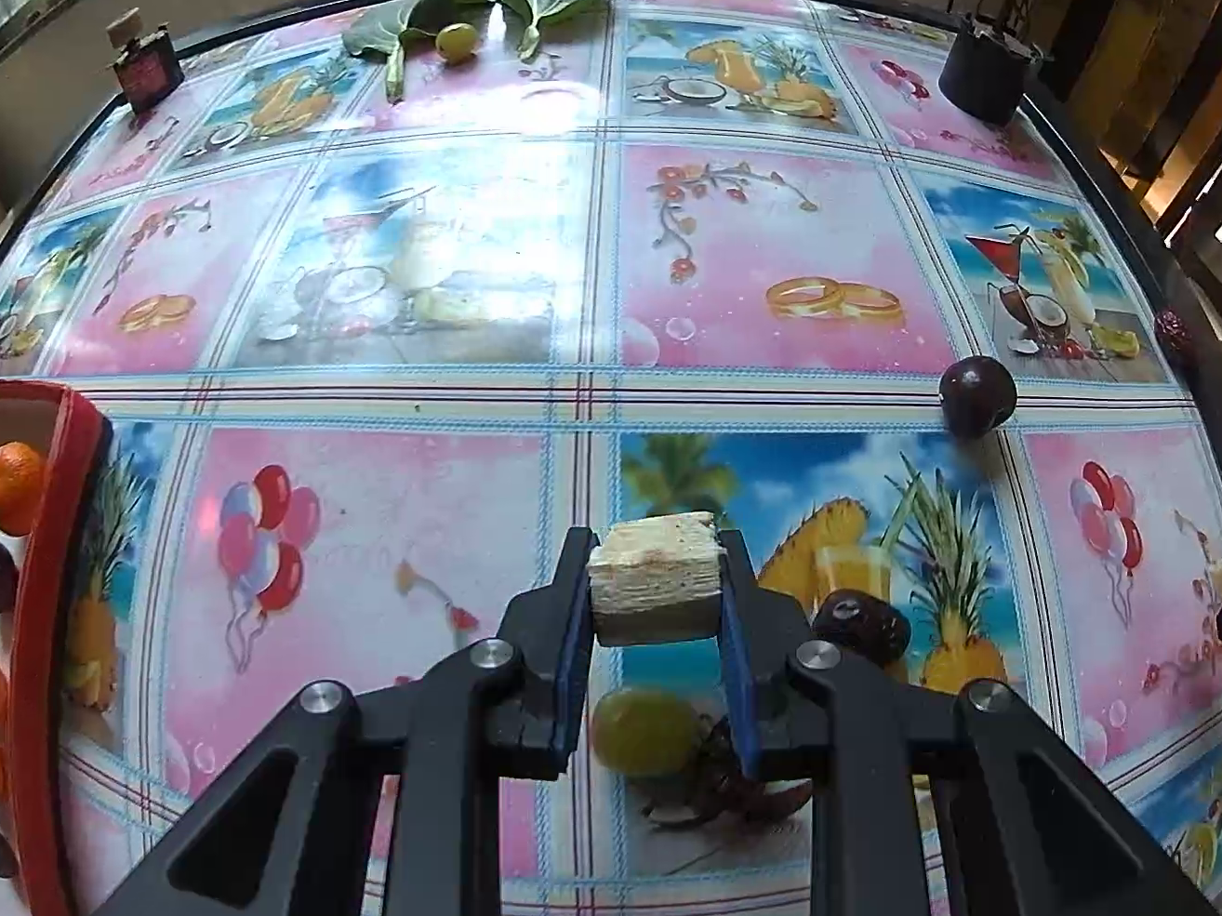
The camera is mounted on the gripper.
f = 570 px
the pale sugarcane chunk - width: 0.024 m
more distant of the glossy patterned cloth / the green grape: the glossy patterned cloth
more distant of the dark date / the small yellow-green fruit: the small yellow-green fruit
